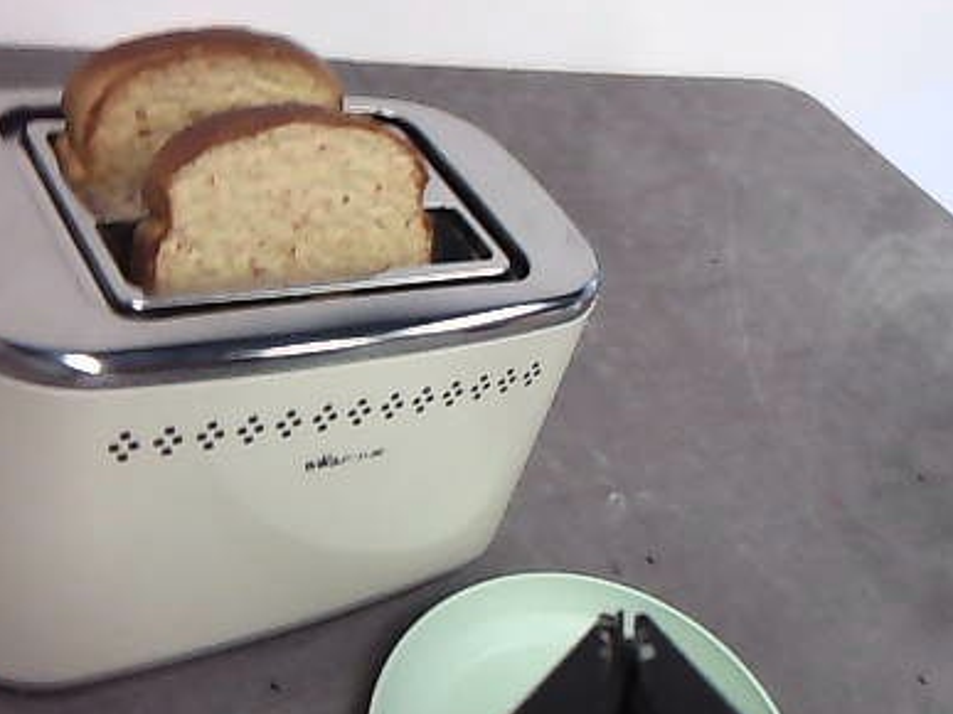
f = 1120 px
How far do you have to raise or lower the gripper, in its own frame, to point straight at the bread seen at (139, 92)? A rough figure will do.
44 millimetres up.

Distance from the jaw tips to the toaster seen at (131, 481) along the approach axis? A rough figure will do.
223 millimetres.

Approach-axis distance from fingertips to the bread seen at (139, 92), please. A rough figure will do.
289 millimetres.

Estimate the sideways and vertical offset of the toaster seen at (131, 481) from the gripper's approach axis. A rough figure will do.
161 millimetres left, 73 millimetres down.

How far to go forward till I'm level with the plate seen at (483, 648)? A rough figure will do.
335 millimetres.

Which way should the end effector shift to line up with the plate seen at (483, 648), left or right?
Left.

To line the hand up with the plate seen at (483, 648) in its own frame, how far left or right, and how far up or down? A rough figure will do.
65 millimetres left, 206 millimetres down.

